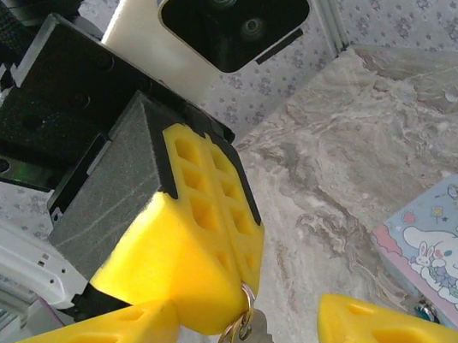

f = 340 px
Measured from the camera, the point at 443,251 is 32.0 centimetres away.
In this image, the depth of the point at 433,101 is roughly 56.9 centimetres.
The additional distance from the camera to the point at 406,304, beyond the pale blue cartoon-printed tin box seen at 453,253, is 5.8 centimetres.
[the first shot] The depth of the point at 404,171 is 49.9 centimetres.
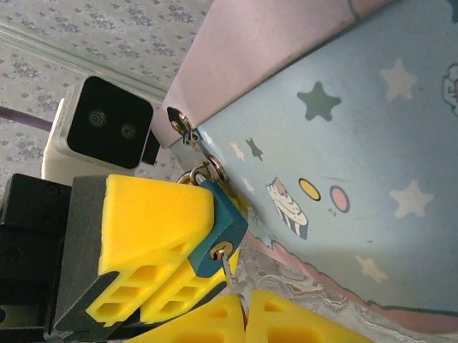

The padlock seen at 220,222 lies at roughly 10.7 centimetres from the camera.
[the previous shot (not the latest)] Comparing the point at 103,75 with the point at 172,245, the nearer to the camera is the point at 172,245.
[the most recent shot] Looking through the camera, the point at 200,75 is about 8.8 centimetres away.
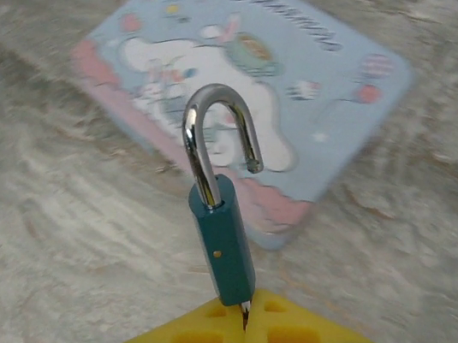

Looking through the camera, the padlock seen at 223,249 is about 7.6 centimetres away.
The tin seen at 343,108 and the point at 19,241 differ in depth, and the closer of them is the tin seen at 343,108.
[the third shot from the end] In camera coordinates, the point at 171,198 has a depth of 8.7 centimetres.
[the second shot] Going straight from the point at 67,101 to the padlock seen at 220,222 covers 11.8 centimetres.
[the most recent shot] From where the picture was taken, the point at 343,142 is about 17.2 centimetres away.
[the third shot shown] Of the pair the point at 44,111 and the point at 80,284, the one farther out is the point at 44,111.
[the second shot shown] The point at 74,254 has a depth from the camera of 12.1 centimetres.
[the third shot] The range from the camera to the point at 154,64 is 20.3 centimetres.
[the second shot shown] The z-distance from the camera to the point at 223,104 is 8.7 centimetres.
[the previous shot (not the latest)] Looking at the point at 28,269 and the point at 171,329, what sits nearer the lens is the point at 171,329.
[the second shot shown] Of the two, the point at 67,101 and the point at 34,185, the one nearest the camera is the point at 34,185.
